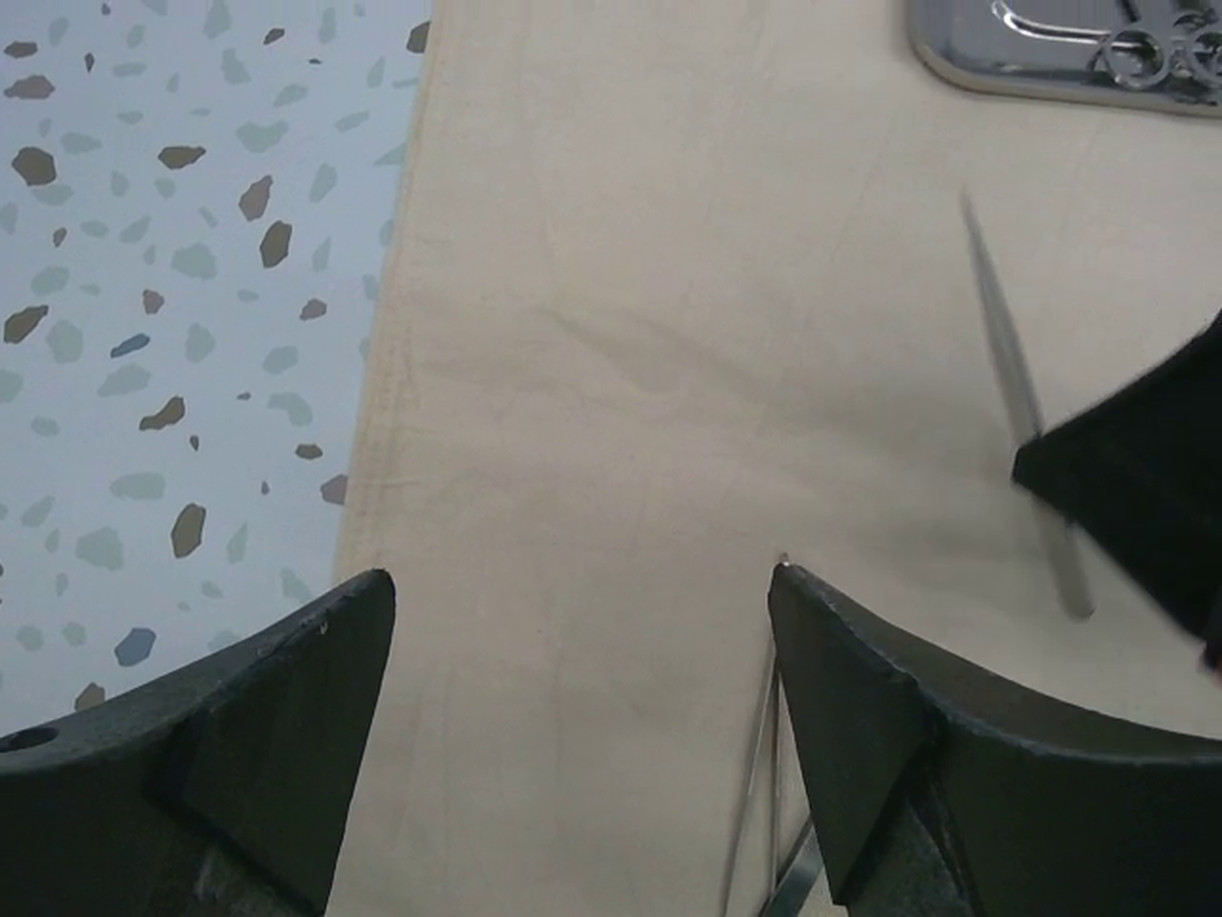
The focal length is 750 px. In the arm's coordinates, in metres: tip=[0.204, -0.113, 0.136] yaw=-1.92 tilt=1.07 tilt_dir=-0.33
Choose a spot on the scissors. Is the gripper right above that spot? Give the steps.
Scissors: pixel (1173, 37)
Spot straight below the gripper: (607, 609)
Gap right in the picture ~ 0.232 m
Gap up in the picture ~ 0.231 m
Picture right, in the arm's axes = (cos(yaw), sin(yaw)) = (cos(-1.92), sin(-1.92)) = (-0.342, -0.940)
Picture up, in the arm's axes = (-sin(yaw), cos(yaw)) = (0.940, -0.342)
Move = gap right * picture right + gap up * picture up = 0.232 * (-0.342, -0.940) + 0.231 * (0.940, -0.342) = (0.138, -0.297) m
Target = tip + move = (0.204, -0.113) + (0.138, -0.297) = (0.342, -0.410) m
Distance to move = sqrt(0.138**2 + (-0.297)**2) = 0.327 m
Lined up (within 0.02 m)? 0.327 >= 0.02, so no
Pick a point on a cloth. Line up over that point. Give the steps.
Cloth: pixel (676, 354)
Spot straight below the gripper: (607, 609)
Gap right in the picture ~ 0.025 m
Gap up in the picture ~ 0.094 m
Picture right, in the arm's axes = (cos(yaw), sin(yaw)) = (cos(-1.92), sin(-1.92)) = (-0.342, -0.940)
Picture up, in the arm's axes = (-sin(yaw), cos(yaw)) = (0.940, -0.342)
Move = gap right * picture right + gap up * picture up = 0.025 * (-0.342, -0.940) + 0.094 * (0.940, -0.342) = (0.080, -0.056) m
Target = tip + move = (0.204, -0.113) + (0.080, -0.056) = (0.284, -0.169) m
Distance to move = sqrt(0.080**2 + (-0.056)**2) = 0.098 m
Lined up to begin with (within 0.02 m)? 0.098 >= 0.02, so no
